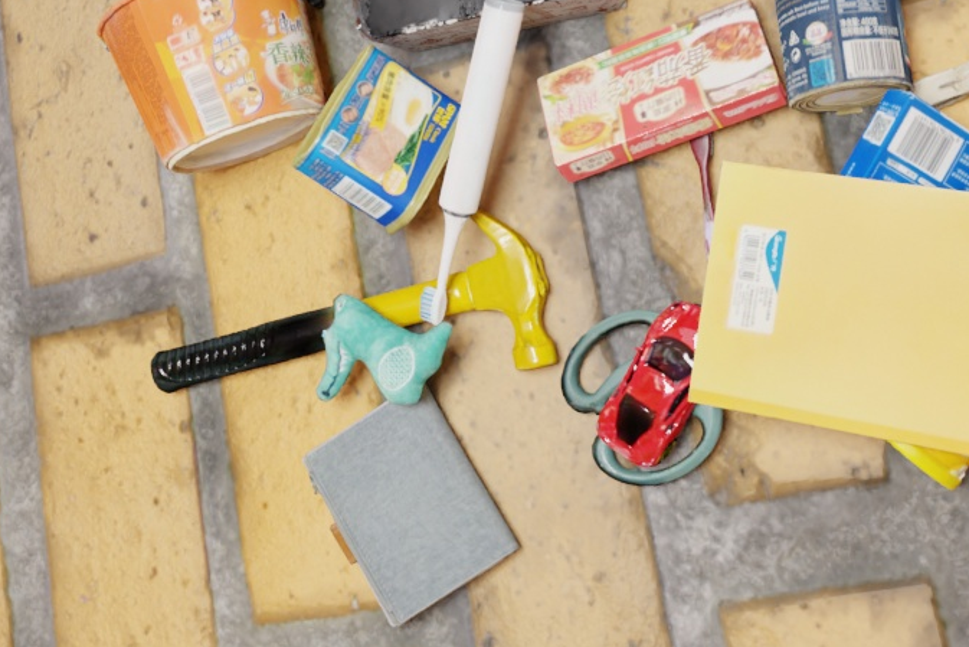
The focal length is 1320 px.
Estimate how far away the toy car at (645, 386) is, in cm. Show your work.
Edge pixels: (699, 304), (616, 452)
Real size ≈ 10.4 cm
Apparent size = √((699 − 616)² + (452 − 304)²) = 170 px
Depth = focal length × real size ÷ apparent size = 1320 × 10.4 ÷ 170 = 80.8 cm
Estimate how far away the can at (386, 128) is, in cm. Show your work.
Edge pixels: (427, 81), (345, 202)
Real size ≈ 9.8 cm
Apparent size = √((427 − 345)² + (202 − 81)²) = 146 px
Depth = focal length × real size ÷ apparent size = 1320 × 9.8 ÷ 146 = 88.6 cm
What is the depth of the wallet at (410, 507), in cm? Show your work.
Edge pixels: (357, 421), (456, 591)
Real size ≈ 13.2 cm
Apparent size = √((456 − 357)² + (591 − 421)²) = 197 px
Depth = focal length × real size ÷ apparent size = 1320 × 13.2 ÷ 197 = 88.4 cm
